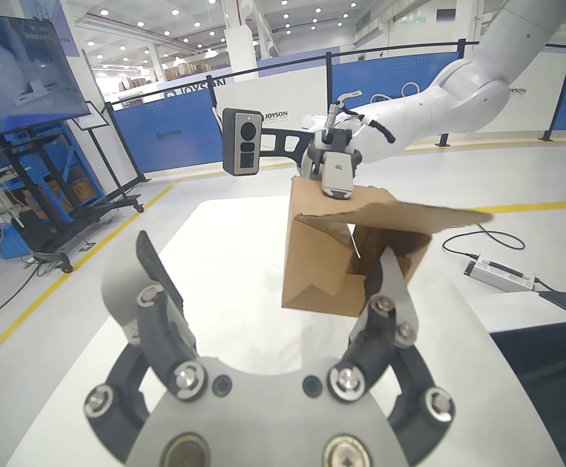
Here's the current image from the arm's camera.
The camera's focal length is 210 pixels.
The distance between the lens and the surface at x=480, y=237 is 125.4 centimeters.
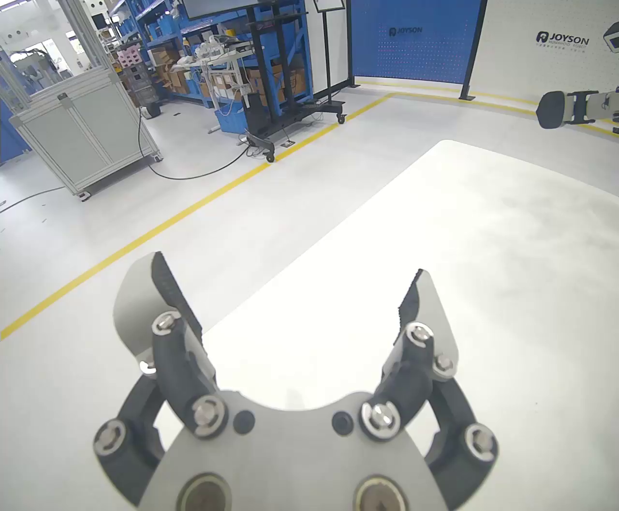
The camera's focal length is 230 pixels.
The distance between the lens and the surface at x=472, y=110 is 220.5 centimeters.
